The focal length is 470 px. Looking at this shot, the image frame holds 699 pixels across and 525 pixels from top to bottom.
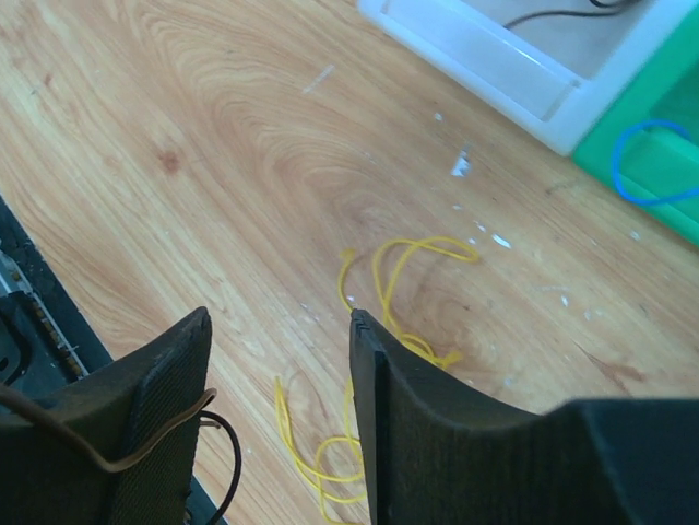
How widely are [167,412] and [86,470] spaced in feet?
0.12

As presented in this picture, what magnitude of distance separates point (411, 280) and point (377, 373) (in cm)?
14.6

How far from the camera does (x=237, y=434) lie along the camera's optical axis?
0.26m

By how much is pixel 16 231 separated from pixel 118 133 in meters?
0.11

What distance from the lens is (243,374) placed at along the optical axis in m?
0.26

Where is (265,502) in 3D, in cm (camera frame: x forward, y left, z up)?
(25.2, 4.6, -13.1)

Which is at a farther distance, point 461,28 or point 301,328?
point 301,328

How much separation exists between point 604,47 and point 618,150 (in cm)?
6.7

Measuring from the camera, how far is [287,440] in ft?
0.82

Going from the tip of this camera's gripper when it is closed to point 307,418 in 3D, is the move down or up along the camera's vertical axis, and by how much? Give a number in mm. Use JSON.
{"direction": "down", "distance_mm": 64}

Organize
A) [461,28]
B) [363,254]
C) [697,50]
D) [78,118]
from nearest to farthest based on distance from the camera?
[697,50], [461,28], [363,254], [78,118]

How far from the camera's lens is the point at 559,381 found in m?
0.22

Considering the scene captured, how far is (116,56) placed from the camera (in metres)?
0.30

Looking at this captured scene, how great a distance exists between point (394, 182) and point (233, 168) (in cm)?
9.6

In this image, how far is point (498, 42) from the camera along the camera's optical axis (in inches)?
7.71

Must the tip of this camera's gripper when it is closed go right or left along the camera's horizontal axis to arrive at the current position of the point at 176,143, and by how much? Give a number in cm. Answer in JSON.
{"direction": "left", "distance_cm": 8.7}

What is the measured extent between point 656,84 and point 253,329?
0.21 meters

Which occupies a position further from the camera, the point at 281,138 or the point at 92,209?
the point at 92,209

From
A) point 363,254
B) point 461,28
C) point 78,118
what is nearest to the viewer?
point 461,28

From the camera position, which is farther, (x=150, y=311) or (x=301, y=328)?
(x=150, y=311)

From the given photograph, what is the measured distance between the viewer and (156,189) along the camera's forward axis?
285 mm

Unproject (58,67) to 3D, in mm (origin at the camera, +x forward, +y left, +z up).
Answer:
(316, 210, 141)

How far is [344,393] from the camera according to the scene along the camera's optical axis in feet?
0.81

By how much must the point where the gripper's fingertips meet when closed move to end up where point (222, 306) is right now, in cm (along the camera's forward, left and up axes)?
(12.0, 5.3, -0.7)

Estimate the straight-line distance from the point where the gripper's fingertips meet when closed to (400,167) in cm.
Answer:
12.9

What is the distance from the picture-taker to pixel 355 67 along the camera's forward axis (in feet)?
0.84

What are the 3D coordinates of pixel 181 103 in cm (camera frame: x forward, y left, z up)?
(28.5, 10.6, 10.0)
